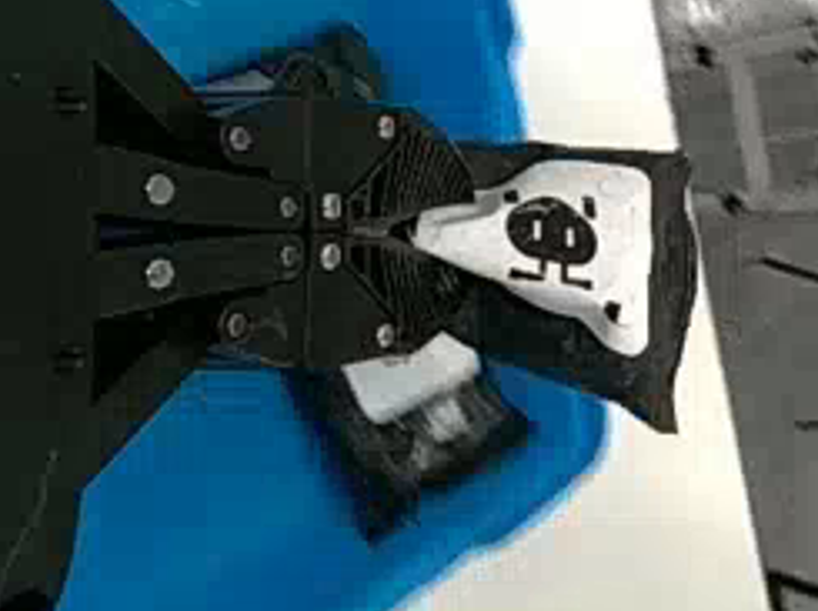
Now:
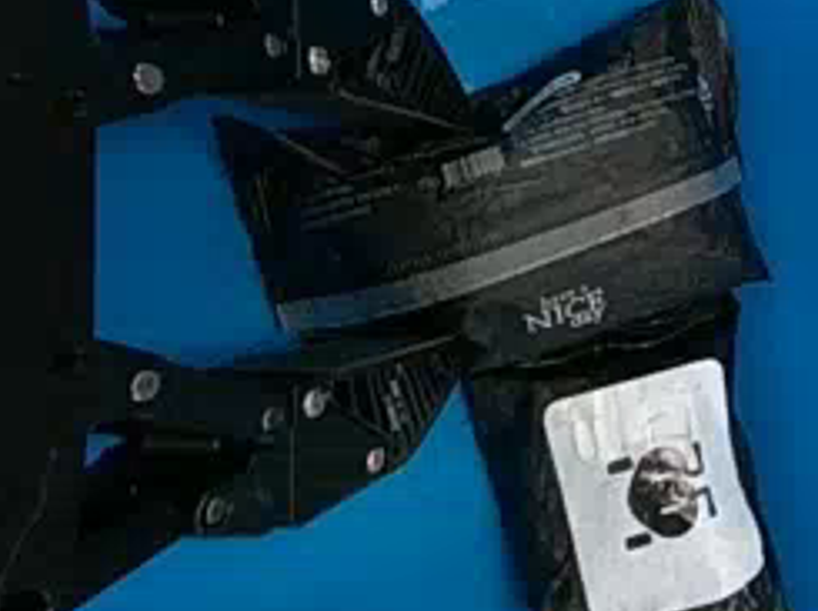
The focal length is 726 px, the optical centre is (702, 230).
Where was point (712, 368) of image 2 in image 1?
hidden
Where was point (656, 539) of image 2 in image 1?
[398, 352]
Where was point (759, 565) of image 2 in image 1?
[473, 360]
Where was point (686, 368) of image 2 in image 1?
hidden
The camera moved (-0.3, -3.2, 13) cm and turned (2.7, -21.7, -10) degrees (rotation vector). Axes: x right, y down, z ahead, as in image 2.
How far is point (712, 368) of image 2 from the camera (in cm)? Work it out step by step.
Same point in image 1: hidden, so can't triangulate
Depth by eye ≈ 21.9 cm
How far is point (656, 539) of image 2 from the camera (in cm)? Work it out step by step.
Same point in image 1: (398, 352)
Lens distortion: small
With the camera's turn undone = (398, 352) rotated by (-2.7, 21.7, 10) degrees = (669, 348)
Shift in y = 348 - 539 = -191 px
Pixels from centre = 348 - 230 = 118 px
Depth = (focal length · move down - pixels from centre · move ahead) / shift = (726 · (-3.2) - 118 · 13) / (-191) = (-2323.2 - 1534) / (-191) = -3857.2 / (-191) = 20.2 cm
